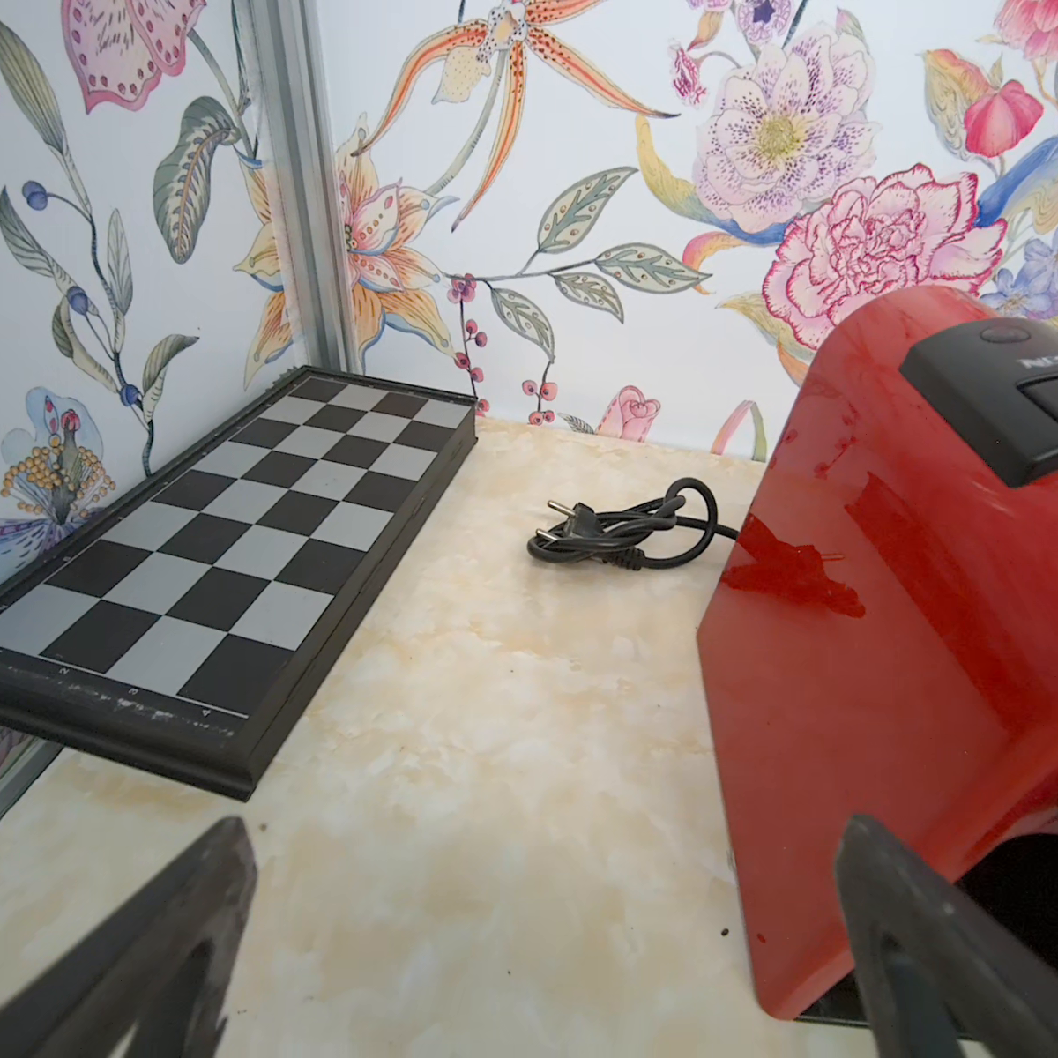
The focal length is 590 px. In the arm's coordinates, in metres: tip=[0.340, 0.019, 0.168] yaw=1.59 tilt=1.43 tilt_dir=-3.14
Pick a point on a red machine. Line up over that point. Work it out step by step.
Red machine: pixel (947, 642)
Spot straight below the gripper: below the image
Offset right in the image: about 0.103 m
Offset up in the image: about 0.057 m
Image right, in the arm's axes = (cos(yaw), sin(yaw)) = (cos(1.59), sin(1.59)) = (-0.019, 1.000)
Image up, in the arm's axes = (-sin(yaw), cos(yaw)) = (-1.000, -0.019)
Move = offset right * image right + offset up * image up = 0.103 * (-0.019, 1.000) + 0.057 * (-1.000, -0.019) = (-0.059, 0.102) m
New position = tip + move = (0.340, 0.019) + (-0.059, 0.102) = (0.281, 0.121) m
Distance to move = sqrt((-0.059)^2 + 0.102^2) = 0.118 m
Already lined up (within 0.02 m)? 0.118 >= 0.02, so no
